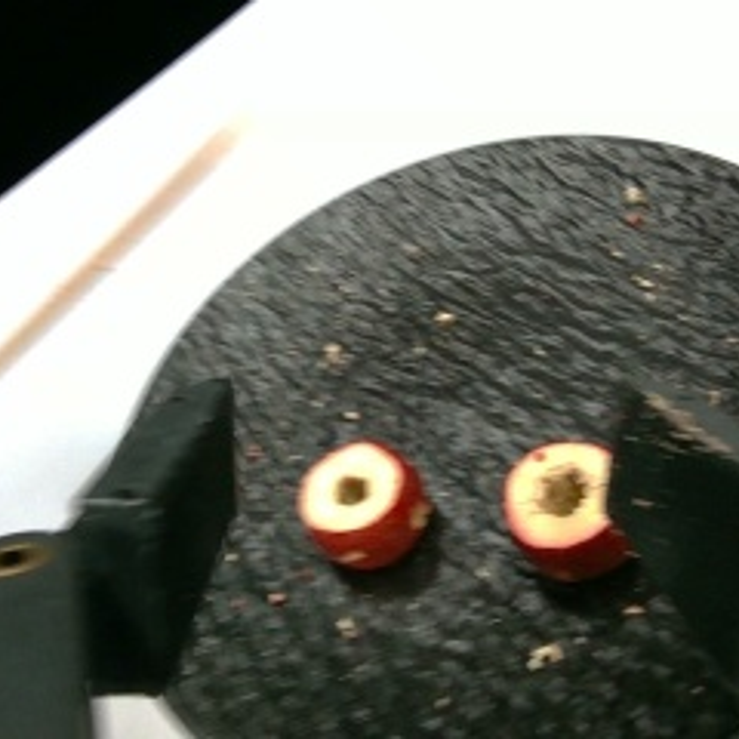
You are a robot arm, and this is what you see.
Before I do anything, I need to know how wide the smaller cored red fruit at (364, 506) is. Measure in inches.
1.1
